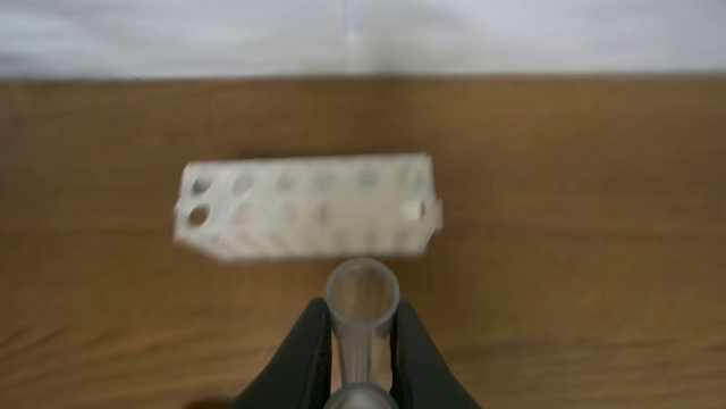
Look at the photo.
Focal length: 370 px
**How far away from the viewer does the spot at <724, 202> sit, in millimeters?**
about 351mm

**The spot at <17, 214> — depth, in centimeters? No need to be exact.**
about 35cm

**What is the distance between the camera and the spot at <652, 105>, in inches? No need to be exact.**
about 15in

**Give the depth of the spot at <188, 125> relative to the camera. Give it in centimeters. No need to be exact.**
about 38cm

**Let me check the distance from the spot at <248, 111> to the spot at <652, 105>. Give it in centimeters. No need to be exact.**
about 43cm

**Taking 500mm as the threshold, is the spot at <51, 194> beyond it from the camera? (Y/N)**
N

